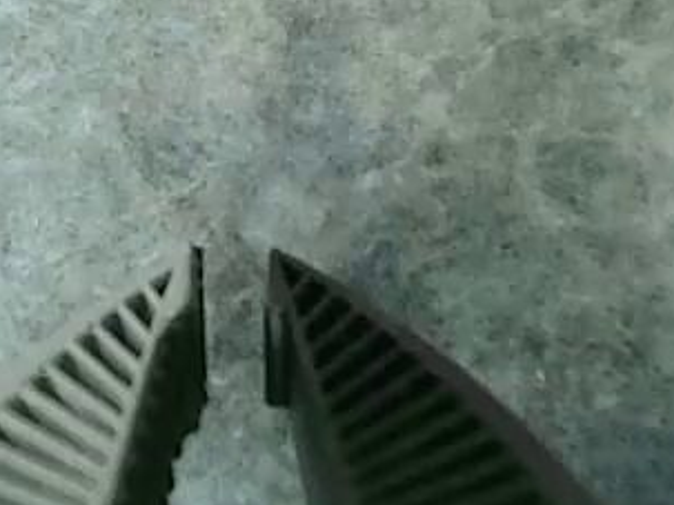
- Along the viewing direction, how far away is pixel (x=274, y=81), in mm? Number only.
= 150
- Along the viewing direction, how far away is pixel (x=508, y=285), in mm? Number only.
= 145
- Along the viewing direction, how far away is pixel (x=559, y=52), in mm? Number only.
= 149
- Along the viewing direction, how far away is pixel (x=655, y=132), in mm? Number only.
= 147
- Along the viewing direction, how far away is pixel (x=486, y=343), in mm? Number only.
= 144
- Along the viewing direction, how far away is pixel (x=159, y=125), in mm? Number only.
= 150
